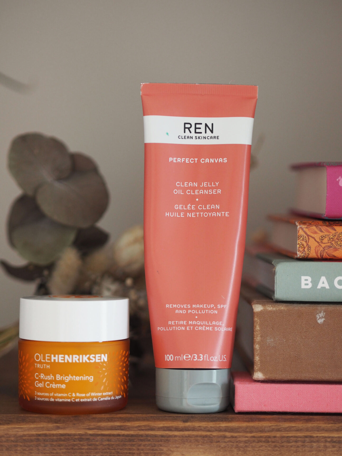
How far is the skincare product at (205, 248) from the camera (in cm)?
65.0
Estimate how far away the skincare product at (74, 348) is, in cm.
65.6
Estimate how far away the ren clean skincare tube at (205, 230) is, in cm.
65.0
